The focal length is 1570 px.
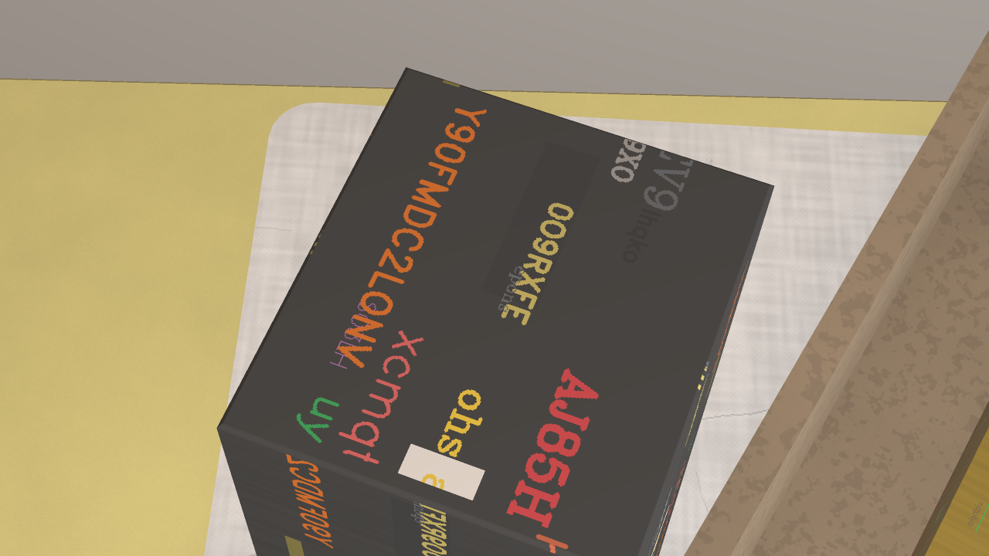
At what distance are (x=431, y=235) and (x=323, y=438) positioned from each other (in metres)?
0.04

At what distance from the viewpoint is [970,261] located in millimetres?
507

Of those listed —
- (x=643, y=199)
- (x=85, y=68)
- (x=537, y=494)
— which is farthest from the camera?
(x=85, y=68)

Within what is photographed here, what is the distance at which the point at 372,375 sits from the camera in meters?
0.25

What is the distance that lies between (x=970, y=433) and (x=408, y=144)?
265 mm

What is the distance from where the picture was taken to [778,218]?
0.52 m

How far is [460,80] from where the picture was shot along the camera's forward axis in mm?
907

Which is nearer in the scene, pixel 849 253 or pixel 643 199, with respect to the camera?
pixel 643 199

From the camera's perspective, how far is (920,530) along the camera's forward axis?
18.11 inches

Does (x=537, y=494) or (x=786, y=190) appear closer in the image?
(x=537, y=494)

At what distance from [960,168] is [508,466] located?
0.872 ft

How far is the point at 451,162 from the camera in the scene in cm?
27.5

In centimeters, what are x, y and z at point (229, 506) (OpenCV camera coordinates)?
(-7.8, 6.7, 46.3)

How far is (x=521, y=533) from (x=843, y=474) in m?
0.25

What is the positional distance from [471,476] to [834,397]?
22.6 cm

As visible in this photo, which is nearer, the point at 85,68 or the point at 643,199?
the point at 643,199

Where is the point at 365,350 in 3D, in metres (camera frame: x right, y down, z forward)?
(-0.021, 0.012, 0.256)

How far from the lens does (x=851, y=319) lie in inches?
14.22

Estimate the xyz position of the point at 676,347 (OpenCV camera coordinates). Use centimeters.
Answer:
(3.0, 1.1, 25.8)

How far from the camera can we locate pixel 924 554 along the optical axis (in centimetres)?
41.8

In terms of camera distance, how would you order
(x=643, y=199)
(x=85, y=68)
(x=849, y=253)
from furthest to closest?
(x=85, y=68) → (x=849, y=253) → (x=643, y=199)

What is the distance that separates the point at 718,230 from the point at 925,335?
24.5cm

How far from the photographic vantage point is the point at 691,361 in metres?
0.26
